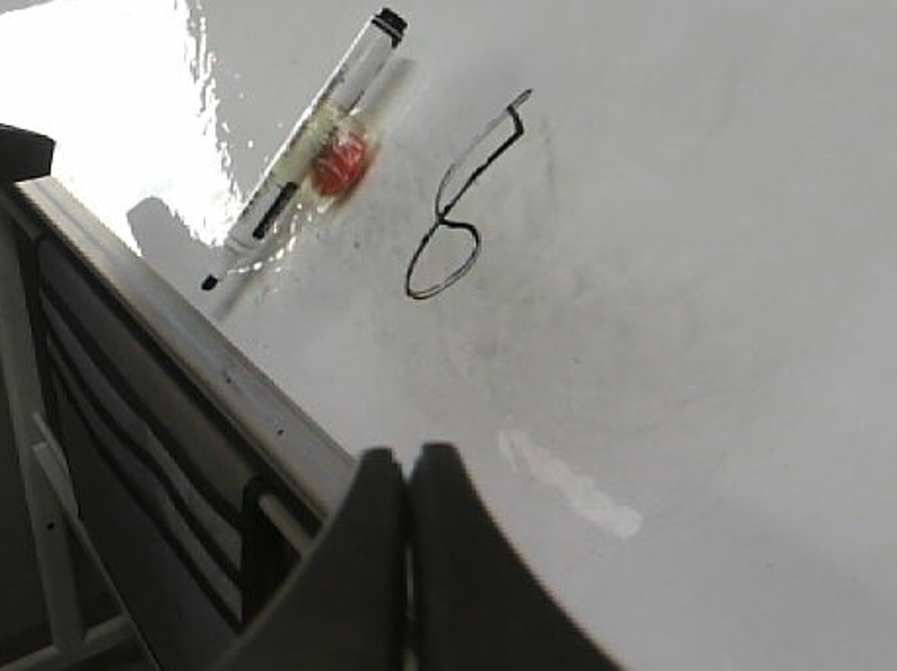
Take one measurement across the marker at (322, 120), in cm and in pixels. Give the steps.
Real size ~ 14.5 cm
Opposite edges: (218, 282), (394, 11)
Apparent size = sqrt((394 - 218)**2 + (282 - 11)**2) = 323 px
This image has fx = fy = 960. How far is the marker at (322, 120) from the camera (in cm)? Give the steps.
Depth = focal length * real size / apparent size = 960 * 14.5 / 323 = 43.1 cm
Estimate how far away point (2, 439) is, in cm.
110.6
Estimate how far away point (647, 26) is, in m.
0.329
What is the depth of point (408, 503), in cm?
9.6
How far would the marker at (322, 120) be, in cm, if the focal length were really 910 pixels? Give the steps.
Depth = focal length * real size / apparent size = 910 * 14.5 / 323 = 40.9 cm
